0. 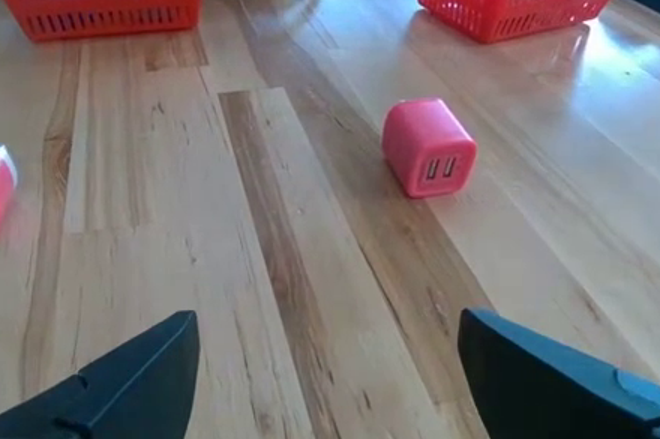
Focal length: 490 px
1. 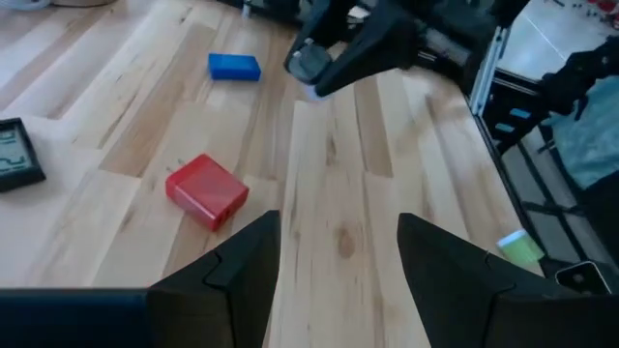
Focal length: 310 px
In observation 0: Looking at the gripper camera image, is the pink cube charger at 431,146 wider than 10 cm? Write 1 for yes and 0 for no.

0

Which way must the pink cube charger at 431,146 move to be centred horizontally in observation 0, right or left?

Left.

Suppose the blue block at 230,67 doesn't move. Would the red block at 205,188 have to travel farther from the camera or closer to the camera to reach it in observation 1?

Farther.

